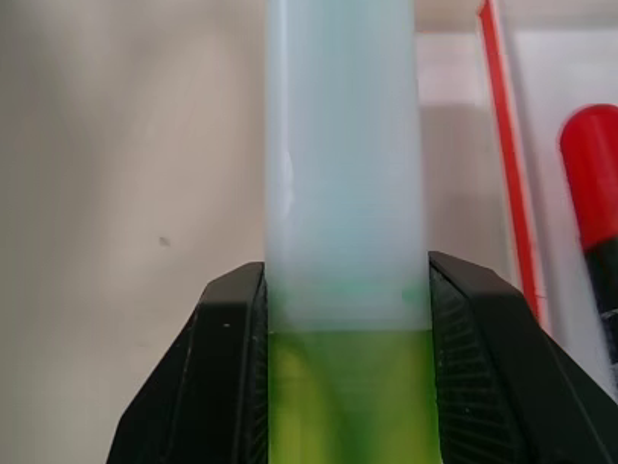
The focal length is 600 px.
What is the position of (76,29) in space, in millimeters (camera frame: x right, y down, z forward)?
(-66, -57, 167)

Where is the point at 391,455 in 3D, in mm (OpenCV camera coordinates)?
(12, 32, 85)

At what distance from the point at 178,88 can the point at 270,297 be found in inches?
3.54

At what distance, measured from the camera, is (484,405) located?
6.7cm

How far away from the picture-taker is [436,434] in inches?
3.36

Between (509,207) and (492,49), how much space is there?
0.042 meters

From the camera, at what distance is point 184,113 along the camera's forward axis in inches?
6.13

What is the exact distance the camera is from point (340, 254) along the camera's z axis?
8.9cm

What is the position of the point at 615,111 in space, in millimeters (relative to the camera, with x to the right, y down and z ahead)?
(70, -27, 137)

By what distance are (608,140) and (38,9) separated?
0.156m

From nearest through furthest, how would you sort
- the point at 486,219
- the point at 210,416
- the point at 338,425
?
the point at 210,416
the point at 338,425
the point at 486,219

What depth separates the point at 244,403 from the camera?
0.208 feet

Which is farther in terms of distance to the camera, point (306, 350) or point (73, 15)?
point (73, 15)

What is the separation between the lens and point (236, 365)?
0.220 ft

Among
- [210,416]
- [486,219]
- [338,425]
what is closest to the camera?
[210,416]

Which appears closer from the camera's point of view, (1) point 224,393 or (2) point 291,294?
(1) point 224,393

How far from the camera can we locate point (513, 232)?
0.447ft

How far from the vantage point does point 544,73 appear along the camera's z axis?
0.155m

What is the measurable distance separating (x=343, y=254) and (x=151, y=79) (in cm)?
9.6

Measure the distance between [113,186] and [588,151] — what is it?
112 millimetres

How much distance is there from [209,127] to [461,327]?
0.099m

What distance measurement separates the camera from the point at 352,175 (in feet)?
0.300

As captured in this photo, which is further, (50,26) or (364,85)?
(50,26)
